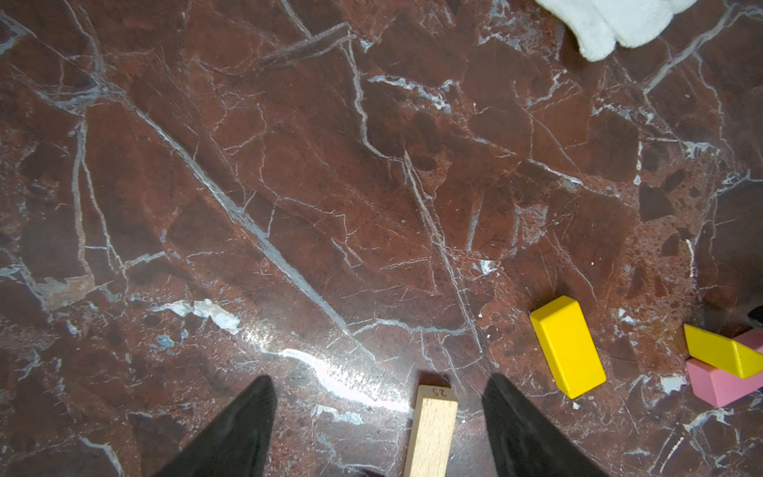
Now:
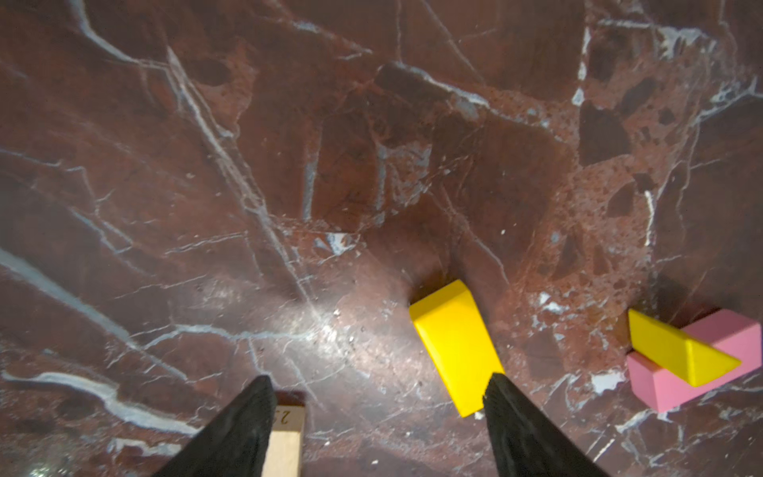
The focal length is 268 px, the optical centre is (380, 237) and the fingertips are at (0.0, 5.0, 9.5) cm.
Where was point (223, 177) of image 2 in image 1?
[422, 222]
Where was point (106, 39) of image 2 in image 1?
[374, 146]
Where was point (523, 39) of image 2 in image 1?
[602, 147]
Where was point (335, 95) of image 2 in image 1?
[493, 177]
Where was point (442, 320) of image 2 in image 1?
[559, 322]
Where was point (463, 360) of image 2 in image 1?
[573, 353]
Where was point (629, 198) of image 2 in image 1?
[676, 243]
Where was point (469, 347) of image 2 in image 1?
[578, 343]
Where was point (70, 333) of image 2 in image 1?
[309, 321]
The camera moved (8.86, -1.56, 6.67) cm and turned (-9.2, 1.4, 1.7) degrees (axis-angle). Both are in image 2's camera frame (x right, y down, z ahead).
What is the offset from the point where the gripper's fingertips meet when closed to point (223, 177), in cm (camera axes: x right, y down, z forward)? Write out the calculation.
In image 1: (422, 222)
Lens distortion: small
Corrected for the turn = (422, 222) rotated by (9.2, -1.4, -1.7) degrees = (415, 177)
Disparity in x = 415 - 223 = 192 px
Pixels from centre = 415 - 380 = 35 px
Depth = (focal length × move right - pixels from centre × move ahead) / disparity = (268 × 8.86 - 35 × 6.67) / 192 = (2374.48 - 233.45) / 192 = 2141.03 / 192 = 11.2 cm
Right of the camera ≈ -6.6 cm
Down from the camera ≈ -2.3 cm
Offset = (right, down, depth) - fingertips = (-6.6, -2.3, 11.2) - (0.0, 5.0, 9.5) = (-6.6, -7.3, 1.7) cm
Between the fingers? no
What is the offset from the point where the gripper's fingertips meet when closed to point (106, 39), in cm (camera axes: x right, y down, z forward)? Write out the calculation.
In image 1: (374, 146)
Lens distortion: small
Corrected for the turn = (374, 146) rotated by (9.2, -1.4, -1.7) degrees = (363, 95)
Disparity in x = 363 - 106 = 257 px
Pixels from centre = 363 - 380 = -17 px
Depth = (focal length × move right - pixels from centre × move ahead) / disparity = (268 × 8.86 - (-17) × 6.67) / 257 = (2374.48 - (-113.39)) / 257 = 2487.87 / 257 = 9.7 cm
Right of the camera ≈ -10.0 cm
Down from the camera ≈ -6.7 cm
Offset = (right, down, depth) - fingertips = (-10.0, -6.7, 9.7) - (0.0, 5.0, 9.5) = (-10.0, -11.7, 0.2) cm
Between the fingers? no
